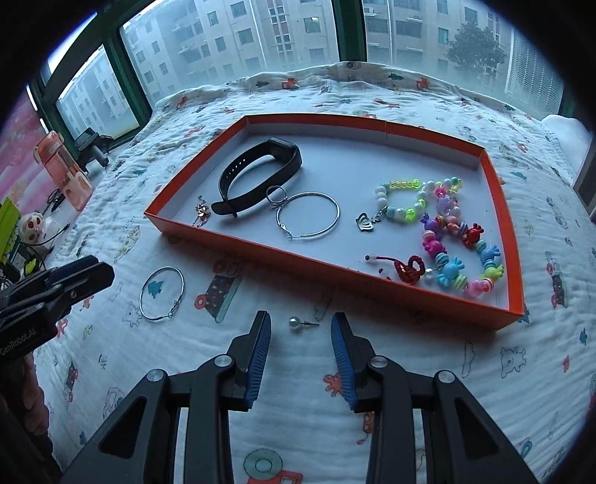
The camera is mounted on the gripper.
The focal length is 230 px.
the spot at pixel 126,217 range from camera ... 9.3 inches
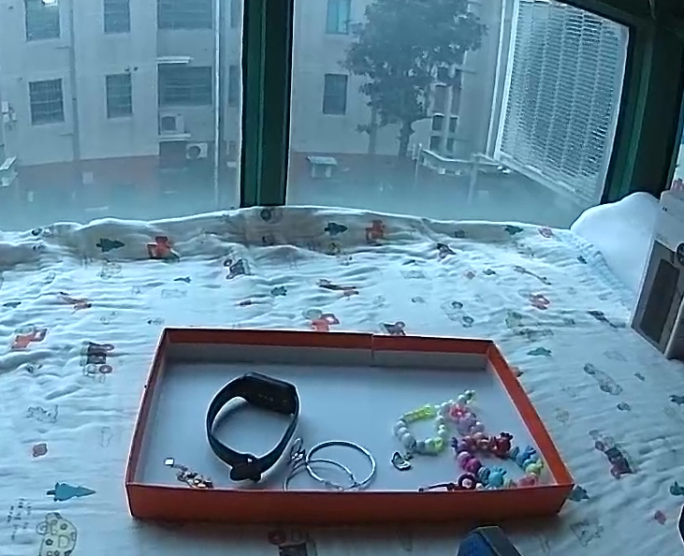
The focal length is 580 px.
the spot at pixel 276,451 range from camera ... 14.8 inches
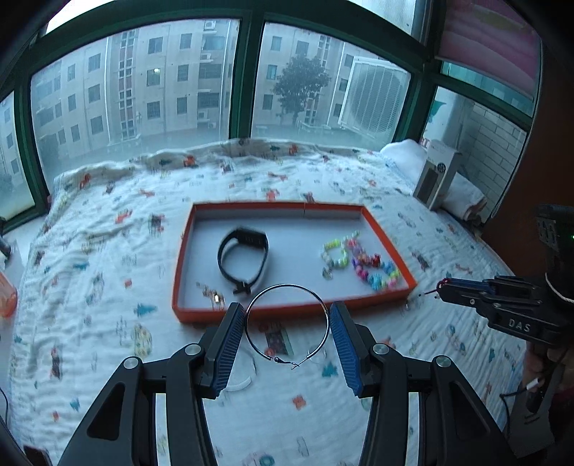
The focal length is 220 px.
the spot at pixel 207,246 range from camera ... 11.9 inches
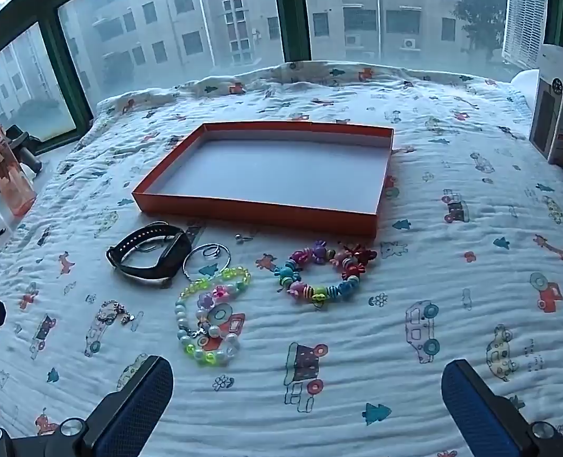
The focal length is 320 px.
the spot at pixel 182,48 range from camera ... 26.0 inches
